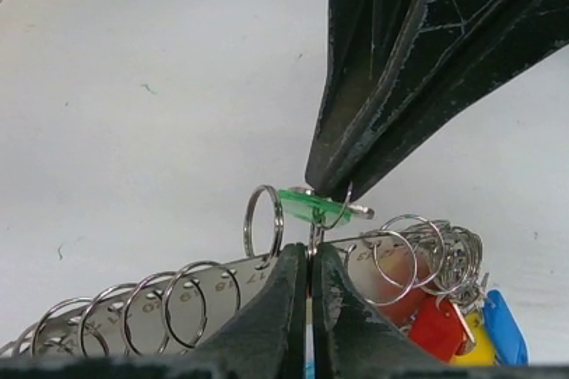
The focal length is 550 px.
Straight-line range from the fingertips to the red tag @ [439, 332]: 6.9 cm.
